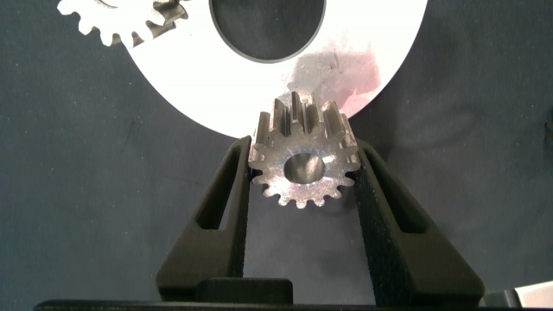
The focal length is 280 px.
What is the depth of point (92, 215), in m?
0.203
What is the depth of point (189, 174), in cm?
18.3
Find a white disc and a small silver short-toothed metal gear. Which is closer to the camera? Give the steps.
White disc: pixel (219, 85), depth ≈ 14.5 cm
Small silver short-toothed metal gear: pixel (304, 158), depth ≈ 11.1 cm
Compare the depths: 11.1 < 14.5
Closer: small silver short-toothed metal gear
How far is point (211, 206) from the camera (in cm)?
8.7
